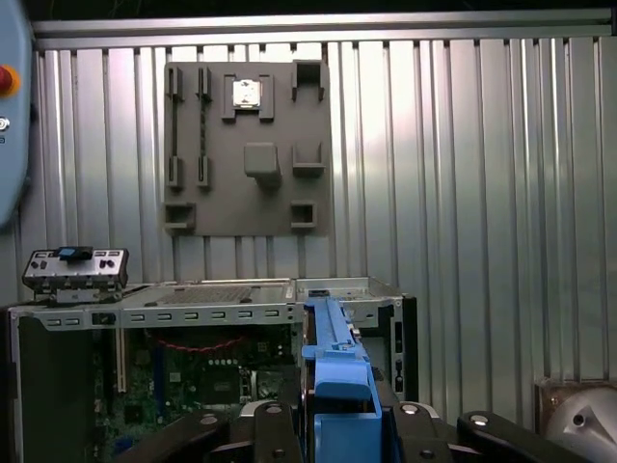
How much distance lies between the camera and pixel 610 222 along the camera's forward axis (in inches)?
19.61

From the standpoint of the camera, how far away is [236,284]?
0.46 meters

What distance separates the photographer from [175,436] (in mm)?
97

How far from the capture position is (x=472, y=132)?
0.49 m

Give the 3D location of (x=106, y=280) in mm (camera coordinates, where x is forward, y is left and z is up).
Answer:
(351, 187, -41)

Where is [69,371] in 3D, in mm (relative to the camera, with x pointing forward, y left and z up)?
(404, 255, -145)

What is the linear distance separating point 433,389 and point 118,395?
396mm

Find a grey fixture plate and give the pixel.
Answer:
(246, 145)

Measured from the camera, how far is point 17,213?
1.543 feet

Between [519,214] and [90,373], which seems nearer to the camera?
[90,373]

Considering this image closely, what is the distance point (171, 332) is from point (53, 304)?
14.9 cm

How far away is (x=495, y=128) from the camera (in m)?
0.49

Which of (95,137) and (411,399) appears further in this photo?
(95,137)

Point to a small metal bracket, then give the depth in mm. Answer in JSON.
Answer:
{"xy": [75, 268], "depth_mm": 348}

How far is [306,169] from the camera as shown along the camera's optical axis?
0.45m

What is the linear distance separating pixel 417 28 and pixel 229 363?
1.597 feet

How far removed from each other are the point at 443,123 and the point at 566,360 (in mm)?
350

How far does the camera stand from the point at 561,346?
49.7 centimetres

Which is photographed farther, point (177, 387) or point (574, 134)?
point (574, 134)
